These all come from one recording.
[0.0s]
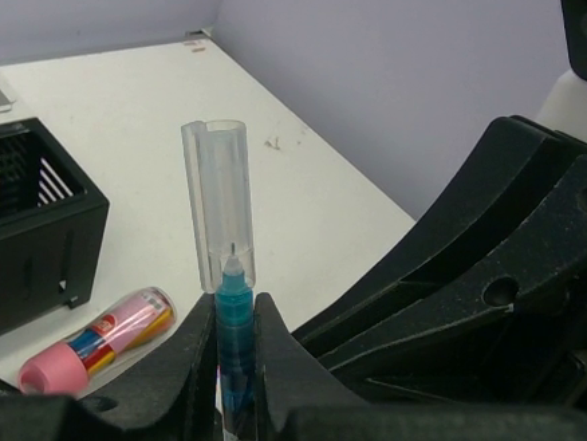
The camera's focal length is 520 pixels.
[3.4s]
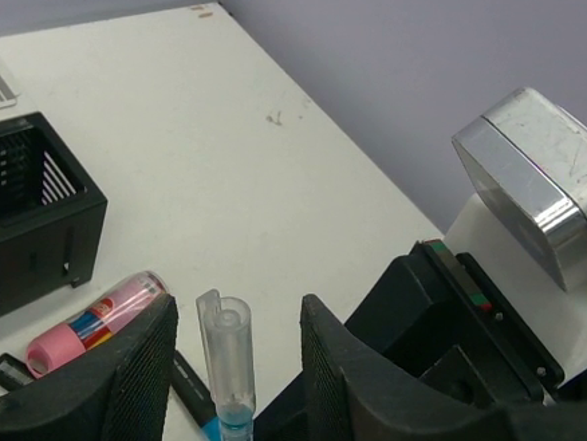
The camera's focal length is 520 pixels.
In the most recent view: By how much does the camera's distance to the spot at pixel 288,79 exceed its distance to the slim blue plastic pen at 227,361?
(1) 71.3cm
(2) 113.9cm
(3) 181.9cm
1
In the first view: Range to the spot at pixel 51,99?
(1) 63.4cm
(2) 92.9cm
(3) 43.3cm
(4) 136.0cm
1
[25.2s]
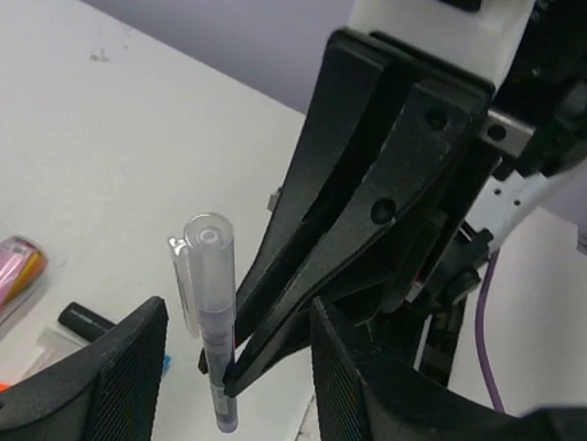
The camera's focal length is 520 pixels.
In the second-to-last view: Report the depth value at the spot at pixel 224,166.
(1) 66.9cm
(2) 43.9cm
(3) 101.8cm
1
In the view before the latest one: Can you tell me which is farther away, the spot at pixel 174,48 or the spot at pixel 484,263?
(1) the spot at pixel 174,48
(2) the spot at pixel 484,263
1
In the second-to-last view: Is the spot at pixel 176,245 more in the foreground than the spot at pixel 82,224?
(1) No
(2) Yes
1
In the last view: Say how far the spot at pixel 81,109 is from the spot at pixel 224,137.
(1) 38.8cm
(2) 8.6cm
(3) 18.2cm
3
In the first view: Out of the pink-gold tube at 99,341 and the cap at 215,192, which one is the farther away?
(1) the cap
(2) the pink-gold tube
2
